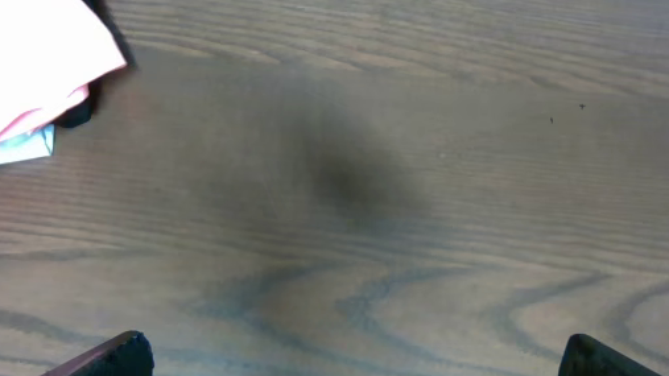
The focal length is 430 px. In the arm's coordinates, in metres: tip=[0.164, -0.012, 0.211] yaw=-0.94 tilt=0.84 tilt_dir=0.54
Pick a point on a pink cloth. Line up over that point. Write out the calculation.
Pink cloth: at (20, 40)
Spot straight below the gripper: (315, 368)
Offset right in the image ≈ -0.229 m
Offset up in the image ≈ 0.223 m
Image right, in the arm's axes = (cos(yaw), sin(yaw)) = (cos(-0.94), sin(-0.94)) = (0.590, -0.808)
Image up, in the arm's axes = (-sin(yaw), cos(yaw)) = (0.808, 0.590)
Move = offset right · image right + offset up · image up = -0.229 · (0.590, -0.808) + 0.223 · (0.808, 0.590) = (0.045, 0.317) m
Target = tip + move = (0.164, -0.012) + (0.045, 0.317) = (0.209, 0.305) m
Distance to move = √(0.045² + 0.317²) = 0.320 m
Already lined up (within 0.02 m)? 0.320 ≥ 0.02, so no
